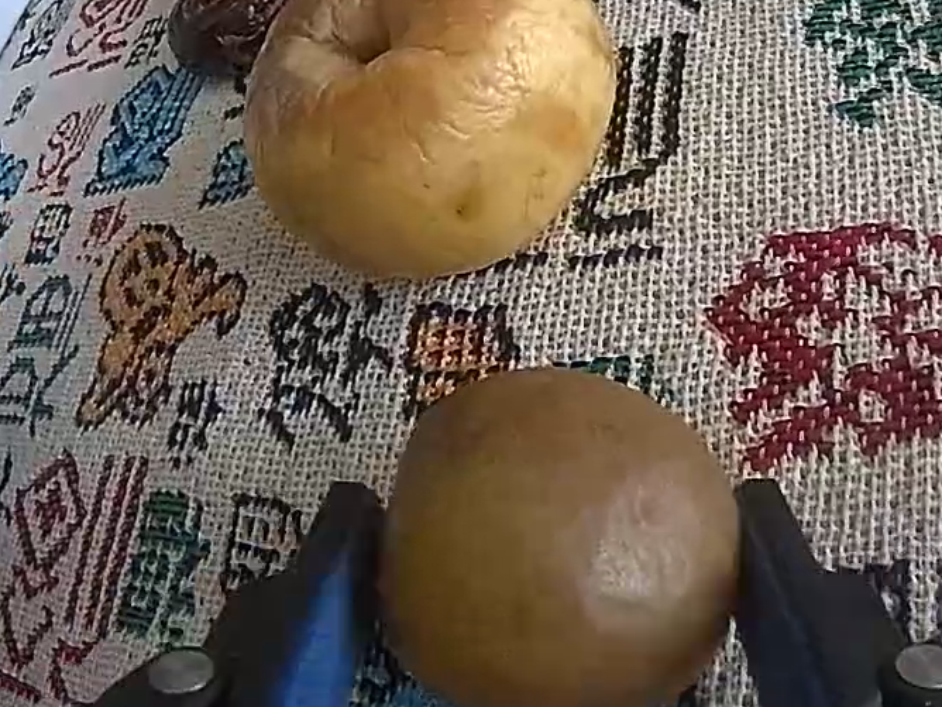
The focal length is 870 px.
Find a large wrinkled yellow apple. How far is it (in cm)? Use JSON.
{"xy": [433, 99], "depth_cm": 12.9}
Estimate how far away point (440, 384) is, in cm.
15.8
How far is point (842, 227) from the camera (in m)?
0.142
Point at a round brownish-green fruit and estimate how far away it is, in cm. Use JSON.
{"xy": [563, 565], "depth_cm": 9.4}
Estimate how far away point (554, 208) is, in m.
0.148
